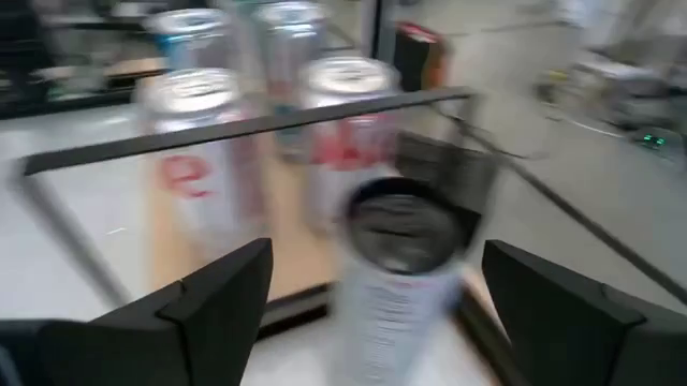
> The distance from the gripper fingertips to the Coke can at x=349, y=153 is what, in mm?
Around 134 millimetres
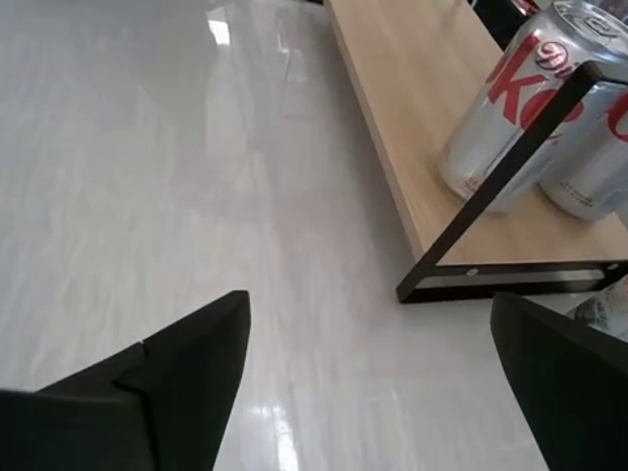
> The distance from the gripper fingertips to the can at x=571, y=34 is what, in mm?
Around 198 millimetres
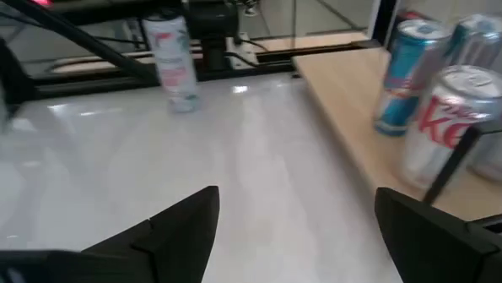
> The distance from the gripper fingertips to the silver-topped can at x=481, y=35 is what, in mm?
Around 333 millimetres
